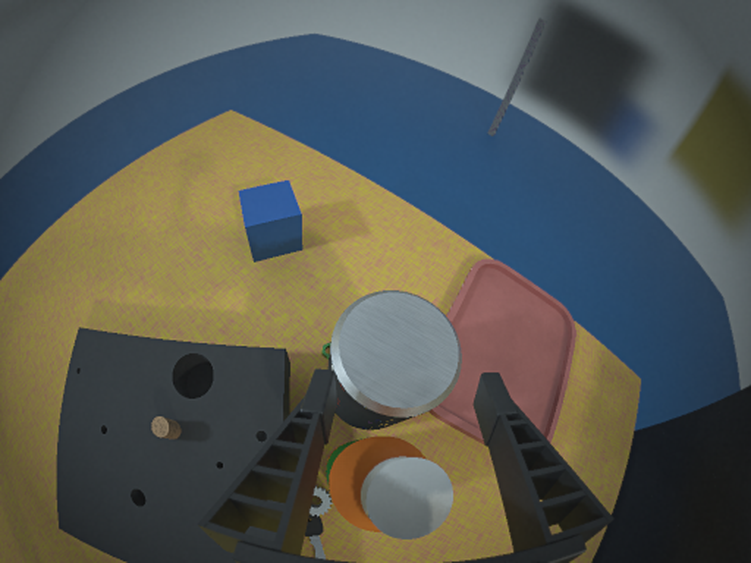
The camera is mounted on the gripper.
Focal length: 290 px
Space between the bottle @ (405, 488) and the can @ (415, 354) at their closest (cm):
1.0 cm
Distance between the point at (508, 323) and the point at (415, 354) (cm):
19.7 cm
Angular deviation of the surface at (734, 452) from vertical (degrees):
0°
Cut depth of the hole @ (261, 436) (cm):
0.5 cm
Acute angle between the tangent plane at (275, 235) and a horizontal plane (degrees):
90°
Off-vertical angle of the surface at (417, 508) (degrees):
90°
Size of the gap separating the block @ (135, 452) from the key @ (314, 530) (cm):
0.5 cm
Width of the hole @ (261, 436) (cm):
0.8 cm
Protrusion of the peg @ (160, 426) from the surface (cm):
2.0 cm
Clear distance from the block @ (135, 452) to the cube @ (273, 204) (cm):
10.5 cm
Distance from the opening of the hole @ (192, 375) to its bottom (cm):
2.9 cm
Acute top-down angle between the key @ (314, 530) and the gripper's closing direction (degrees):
74°
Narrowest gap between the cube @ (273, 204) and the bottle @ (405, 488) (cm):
19.6 cm
